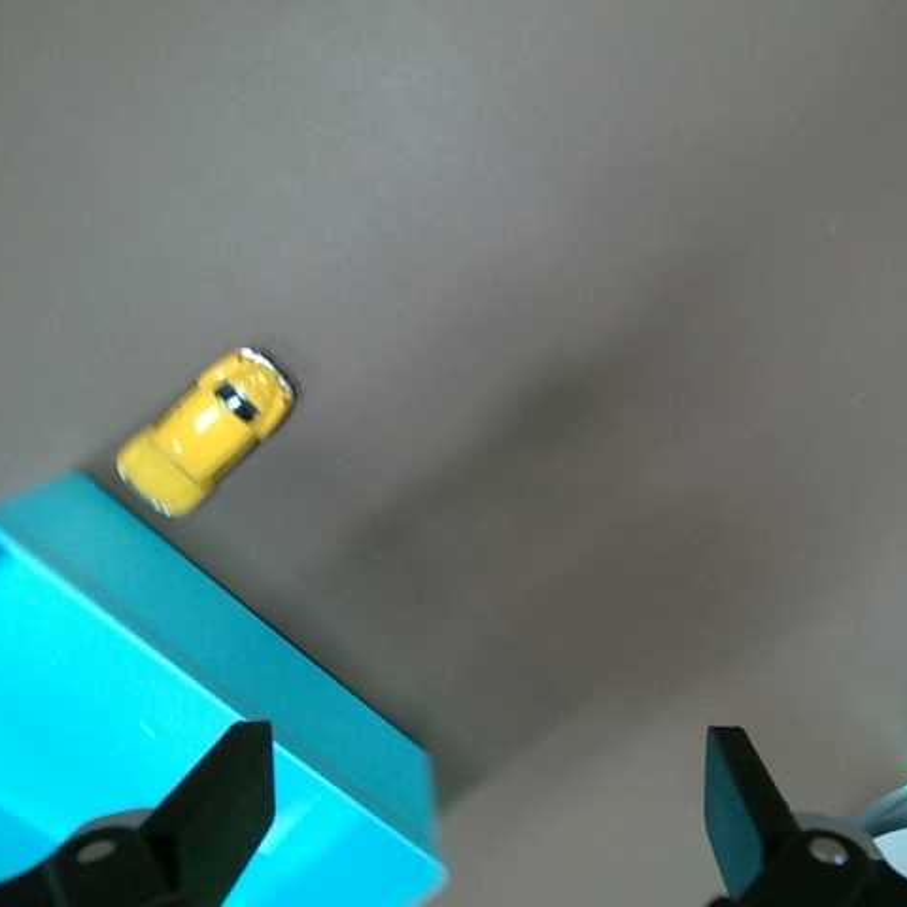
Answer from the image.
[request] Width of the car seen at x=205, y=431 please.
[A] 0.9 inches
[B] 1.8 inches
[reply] B
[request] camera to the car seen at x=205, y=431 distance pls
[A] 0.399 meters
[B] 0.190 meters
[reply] A
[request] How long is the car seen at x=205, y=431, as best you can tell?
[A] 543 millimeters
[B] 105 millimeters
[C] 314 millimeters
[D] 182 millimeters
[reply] B
